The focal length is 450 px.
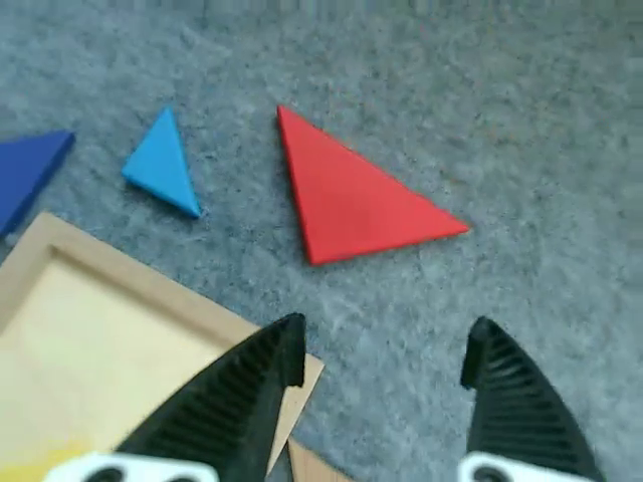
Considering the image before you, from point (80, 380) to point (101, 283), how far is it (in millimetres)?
35

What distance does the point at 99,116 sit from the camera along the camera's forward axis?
0.609 feet

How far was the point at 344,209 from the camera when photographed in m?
0.185

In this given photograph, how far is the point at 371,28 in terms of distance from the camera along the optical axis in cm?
21.1

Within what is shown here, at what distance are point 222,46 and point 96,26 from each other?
53mm

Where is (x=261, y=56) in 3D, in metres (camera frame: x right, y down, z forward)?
(-0.031, -0.082, 0.201)

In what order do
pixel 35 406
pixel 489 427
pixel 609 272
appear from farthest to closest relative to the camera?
pixel 609 272 → pixel 35 406 → pixel 489 427

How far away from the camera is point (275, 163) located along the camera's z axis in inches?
7.58

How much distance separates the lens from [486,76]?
8.47 inches

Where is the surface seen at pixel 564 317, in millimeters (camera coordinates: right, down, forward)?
(100, 33, 197)

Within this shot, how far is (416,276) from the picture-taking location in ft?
0.630

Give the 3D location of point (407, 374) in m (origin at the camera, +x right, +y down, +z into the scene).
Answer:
(0.030, 0.054, 0.184)

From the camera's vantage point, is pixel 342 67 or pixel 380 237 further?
pixel 342 67

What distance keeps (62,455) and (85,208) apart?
3.57 inches

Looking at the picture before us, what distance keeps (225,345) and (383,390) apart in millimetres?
65

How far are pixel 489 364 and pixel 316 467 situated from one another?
94mm

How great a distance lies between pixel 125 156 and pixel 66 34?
0.059 meters

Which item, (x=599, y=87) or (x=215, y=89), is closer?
(x=215, y=89)

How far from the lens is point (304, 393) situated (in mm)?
171

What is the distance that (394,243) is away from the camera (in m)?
0.185

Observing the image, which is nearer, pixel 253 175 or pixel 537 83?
pixel 253 175

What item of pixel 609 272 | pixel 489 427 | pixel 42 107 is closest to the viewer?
pixel 489 427

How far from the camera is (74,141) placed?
0.594ft
